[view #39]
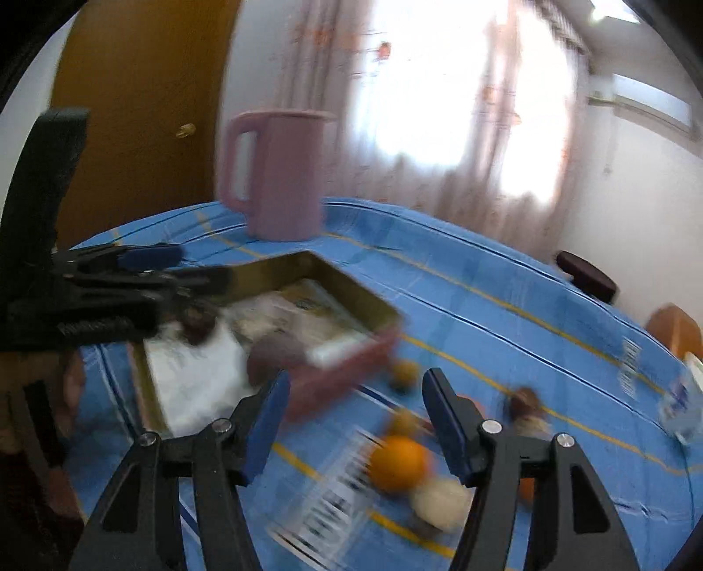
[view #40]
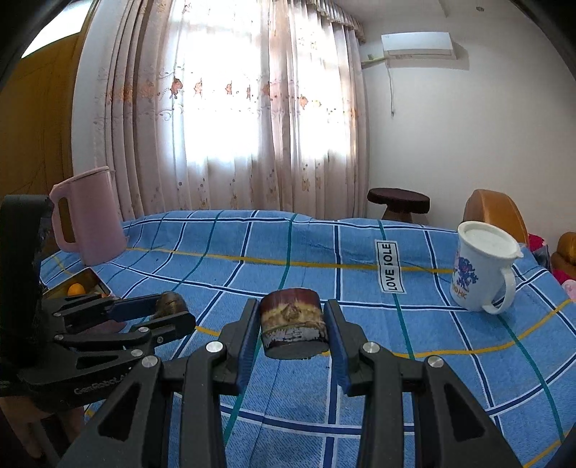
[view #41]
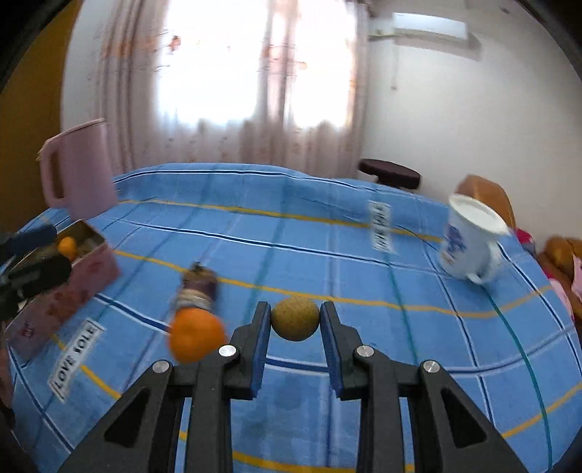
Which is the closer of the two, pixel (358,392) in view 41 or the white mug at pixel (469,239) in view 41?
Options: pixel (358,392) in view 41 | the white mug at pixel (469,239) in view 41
pixel (358,392) in view 41
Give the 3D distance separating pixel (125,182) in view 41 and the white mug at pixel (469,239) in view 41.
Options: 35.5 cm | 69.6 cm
69.6 cm
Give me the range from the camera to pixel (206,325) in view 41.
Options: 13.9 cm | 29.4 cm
13.9 cm
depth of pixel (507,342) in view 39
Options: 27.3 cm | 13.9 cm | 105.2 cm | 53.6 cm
27.3 cm
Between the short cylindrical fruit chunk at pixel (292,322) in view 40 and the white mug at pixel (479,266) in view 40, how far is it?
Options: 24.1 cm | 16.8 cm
24.1 cm
